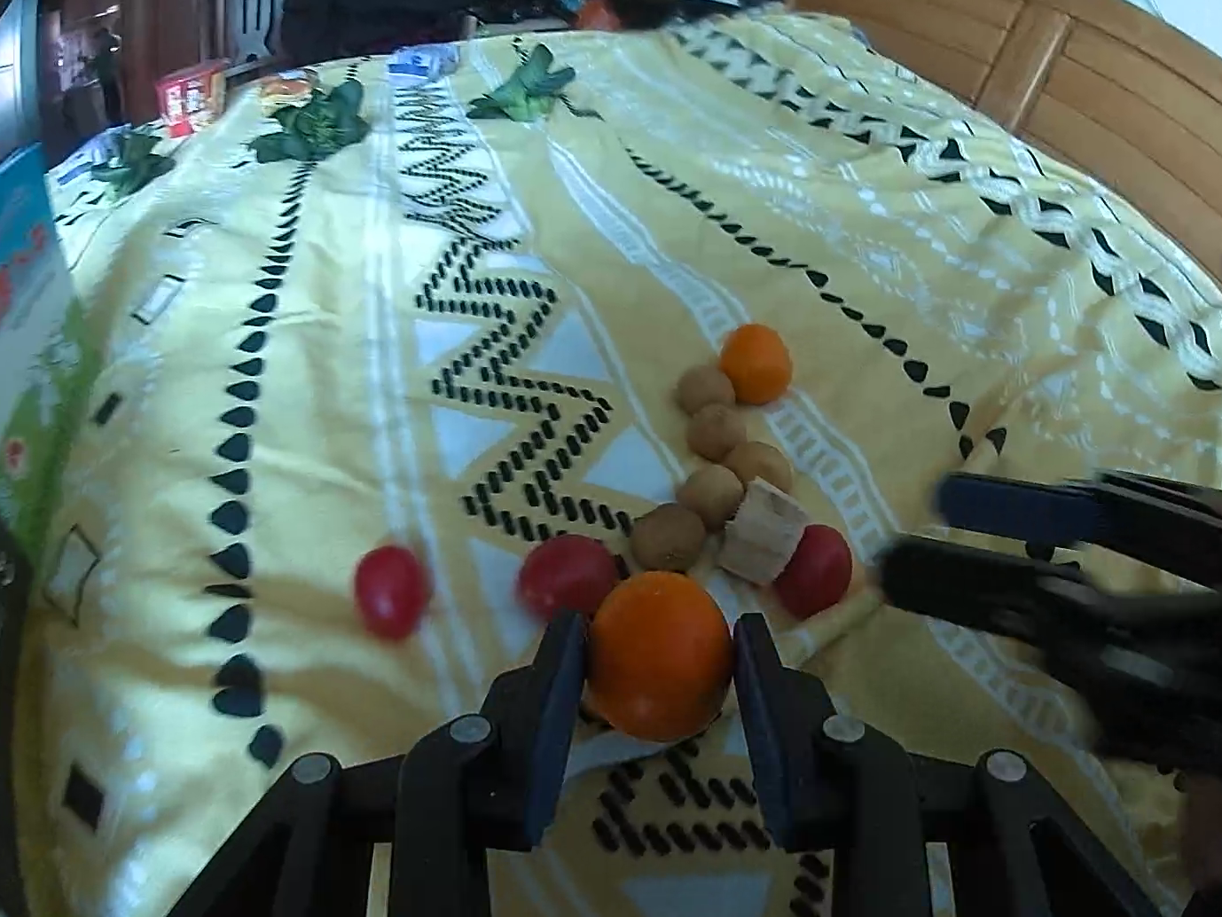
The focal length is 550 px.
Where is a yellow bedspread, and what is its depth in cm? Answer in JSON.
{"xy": [312, 343], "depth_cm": 22.2}
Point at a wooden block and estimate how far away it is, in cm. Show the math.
Position in the image: (760, 534)
Opposite edges: (738, 577), (786, 493)
Size in the image = √((786 - 738)² + (577 - 493)²) = 97 px
Actual size ≈ 3.3 cm
Distance from the camera = focal length × actual size / size in the image = 550 × 3.3 / 97 = 18.7 cm
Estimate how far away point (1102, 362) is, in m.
0.301
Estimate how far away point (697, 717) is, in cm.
11.0
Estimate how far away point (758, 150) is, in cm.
49.6
